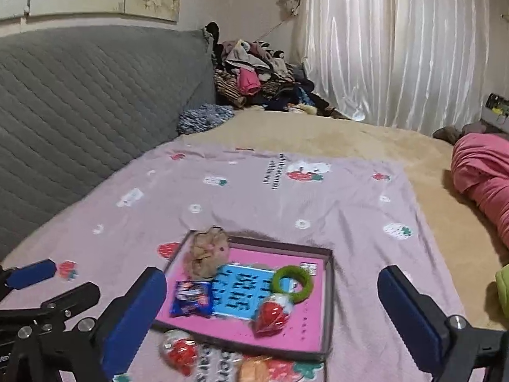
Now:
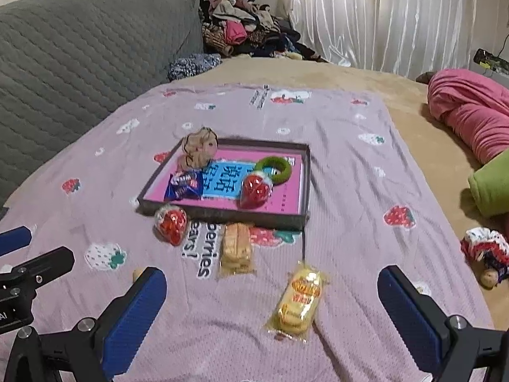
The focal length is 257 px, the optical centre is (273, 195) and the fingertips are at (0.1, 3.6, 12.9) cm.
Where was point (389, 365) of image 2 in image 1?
out of view
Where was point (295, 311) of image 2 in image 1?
out of view
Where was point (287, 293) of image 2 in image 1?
out of view
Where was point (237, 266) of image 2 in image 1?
out of view
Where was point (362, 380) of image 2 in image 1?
out of view
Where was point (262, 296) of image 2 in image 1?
out of view
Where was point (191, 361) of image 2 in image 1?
out of view
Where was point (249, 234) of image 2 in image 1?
[267, 368]
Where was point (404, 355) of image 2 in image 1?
out of view
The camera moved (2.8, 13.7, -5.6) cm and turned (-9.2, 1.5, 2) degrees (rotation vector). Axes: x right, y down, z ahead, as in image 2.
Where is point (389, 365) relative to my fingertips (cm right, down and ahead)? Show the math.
Match in image 1: out of view, so can't triangulate
Estimated depth ≈ 22.4 cm
Right of the camera ≈ 13.3 cm
Down from the camera ≈ 19.6 cm
From the fingertips = (right, down, depth) − fingertips = (13.3, 19.6, 22.4) − (0.1, 3.6, 12.9) = (13.2, 16.0, 9.5) cm
Is that point where the fingertips would close? no
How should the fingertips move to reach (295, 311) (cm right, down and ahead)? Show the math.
Match in image 1: out of view, so can't triangulate
Estimated depth ≈ 27.1 cm
Right of the camera ≈ 2.5 cm
Down from the camera ≈ 13.3 cm
From the fingertips = (right, down, depth) − fingertips = (2.5, 13.3, 27.1) − (0.1, 3.6, 12.9) = (2.4, 9.7, 14.2) cm
Is that point where the fingertips would close? no
